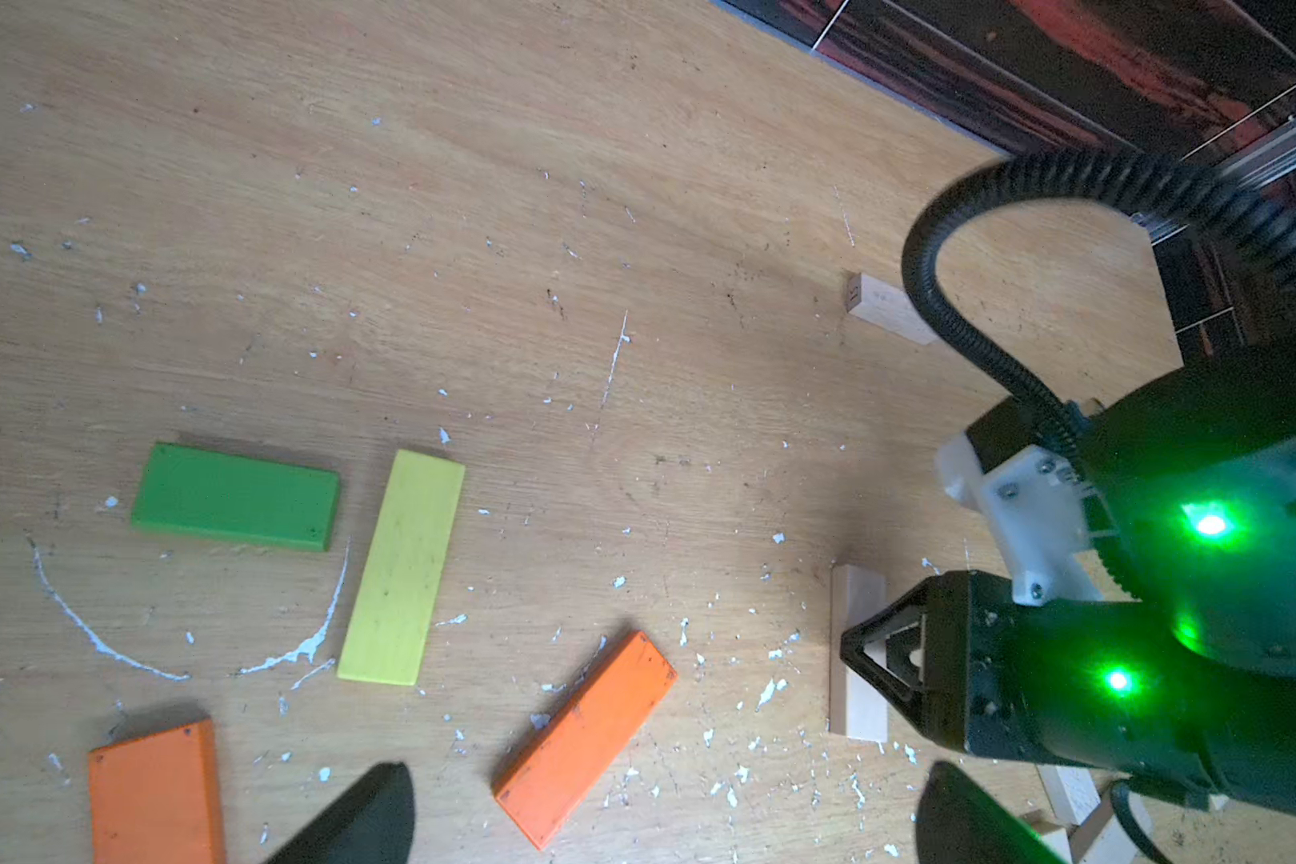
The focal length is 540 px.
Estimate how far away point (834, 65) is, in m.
0.473
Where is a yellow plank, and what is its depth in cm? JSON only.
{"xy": [403, 567], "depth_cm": 22.2}
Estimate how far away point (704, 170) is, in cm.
36.8
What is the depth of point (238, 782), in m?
0.195
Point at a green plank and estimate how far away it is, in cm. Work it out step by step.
Location: (236, 497)
Edges: (229, 541), (243, 455)
Span in the image = √((243 − 229)² + (541 − 455)²) = 87 px
Real span ≈ 3.1 cm
Distance = focal length × real span ÷ span in the image = 540 × 3.1 ÷ 87 = 19.2 cm
